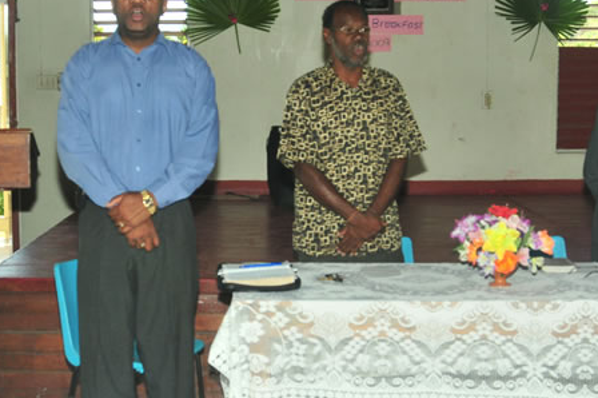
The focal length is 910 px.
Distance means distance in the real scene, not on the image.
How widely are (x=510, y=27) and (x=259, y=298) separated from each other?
6.00 metres

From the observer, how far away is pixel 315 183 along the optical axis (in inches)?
137

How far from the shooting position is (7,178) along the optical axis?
3270mm

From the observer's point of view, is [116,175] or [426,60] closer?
[116,175]

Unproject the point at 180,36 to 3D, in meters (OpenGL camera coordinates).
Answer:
(-1.05, 1.45, -8.08)

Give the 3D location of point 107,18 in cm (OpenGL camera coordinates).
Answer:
(-171, 161, -801)

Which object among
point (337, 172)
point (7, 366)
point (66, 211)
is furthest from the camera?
point (66, 211)

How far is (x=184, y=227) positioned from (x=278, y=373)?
57cm

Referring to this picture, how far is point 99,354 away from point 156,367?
0.19 m

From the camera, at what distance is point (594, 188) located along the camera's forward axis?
3.87 metres

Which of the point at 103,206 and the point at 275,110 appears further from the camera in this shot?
the point at 275,110

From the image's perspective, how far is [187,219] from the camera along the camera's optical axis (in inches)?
120

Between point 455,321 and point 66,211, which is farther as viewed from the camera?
point 66,211

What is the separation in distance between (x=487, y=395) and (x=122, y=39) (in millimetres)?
1660

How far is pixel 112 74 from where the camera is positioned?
3.00 metres

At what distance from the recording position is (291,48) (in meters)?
8.13

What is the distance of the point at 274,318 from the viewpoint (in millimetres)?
2882

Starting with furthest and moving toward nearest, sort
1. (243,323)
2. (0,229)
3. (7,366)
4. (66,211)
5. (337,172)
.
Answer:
1. (0,229)
2. (66,211)
3. (7,366)
4. (337,172)
5. (243,323)

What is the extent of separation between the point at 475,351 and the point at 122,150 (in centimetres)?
131

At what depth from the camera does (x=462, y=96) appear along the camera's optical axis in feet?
27.2

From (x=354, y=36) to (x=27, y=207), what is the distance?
17.5 feet

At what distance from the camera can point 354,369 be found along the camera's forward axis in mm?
2920

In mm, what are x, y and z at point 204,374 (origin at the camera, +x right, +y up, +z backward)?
(-446, -832, -4315)
